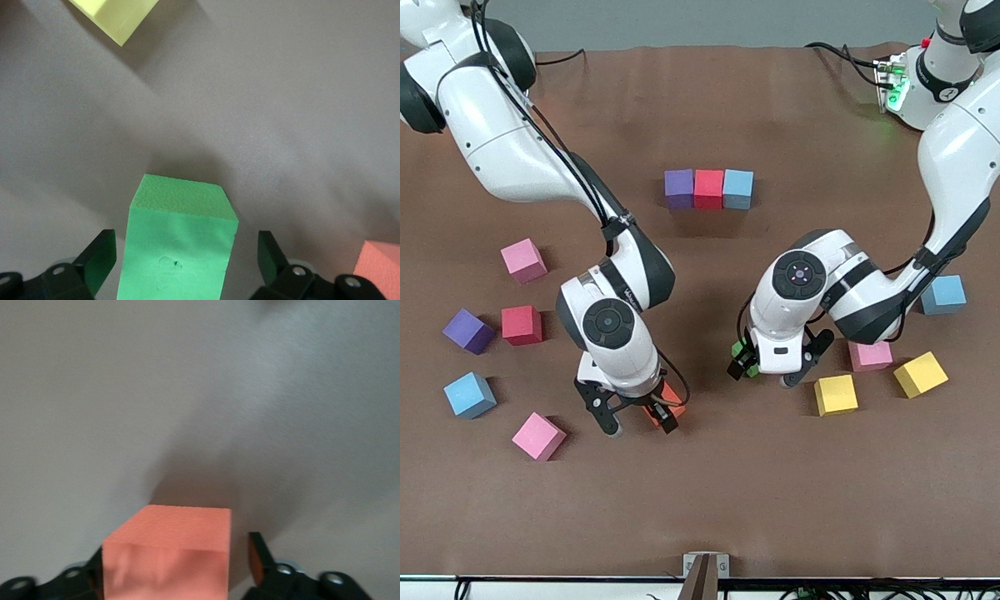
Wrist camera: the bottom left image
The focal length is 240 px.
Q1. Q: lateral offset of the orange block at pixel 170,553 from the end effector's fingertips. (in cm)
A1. left: 0.3 centimetres

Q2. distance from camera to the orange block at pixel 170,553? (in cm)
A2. 10.6 centimetres

